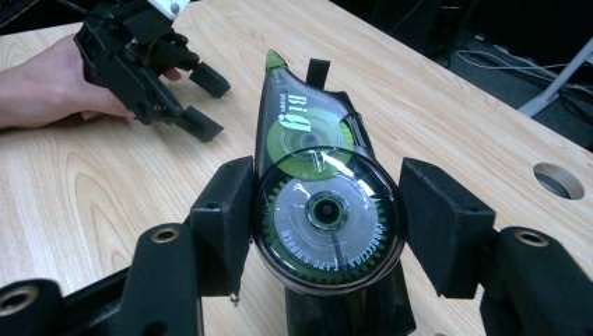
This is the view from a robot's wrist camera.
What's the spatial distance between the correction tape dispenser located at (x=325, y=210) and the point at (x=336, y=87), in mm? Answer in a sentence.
The 3D distance between the correction tape dispenser located at (x=325, y=210) and the point at (x=336, y=87) comes to 326 mm.
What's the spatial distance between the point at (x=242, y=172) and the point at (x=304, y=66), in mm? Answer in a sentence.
The 3D distance between the point at (x=242, y=172) and the point at (x=304, y=66) comes to 357 mm.
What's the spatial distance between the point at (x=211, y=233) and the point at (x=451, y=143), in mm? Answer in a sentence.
The 3D distance between the point at (x=211, y=233) and the point at (x=451, y=143) comes to 339 mm.
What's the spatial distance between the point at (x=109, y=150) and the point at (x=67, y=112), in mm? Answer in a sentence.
The 3D distance between the point at (x=109, y=150) and the point at (x=67, y=112) comes to 45 mm.
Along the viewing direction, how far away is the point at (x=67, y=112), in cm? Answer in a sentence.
The estimated depth of the point at (x=67, y=112) from the camera is 26.2 cm.
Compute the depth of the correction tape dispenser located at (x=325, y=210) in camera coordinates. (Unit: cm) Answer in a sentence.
In this image, the depth of the correction tape dispenser located at (x=325, y=210) is roughly 8.8 cm.
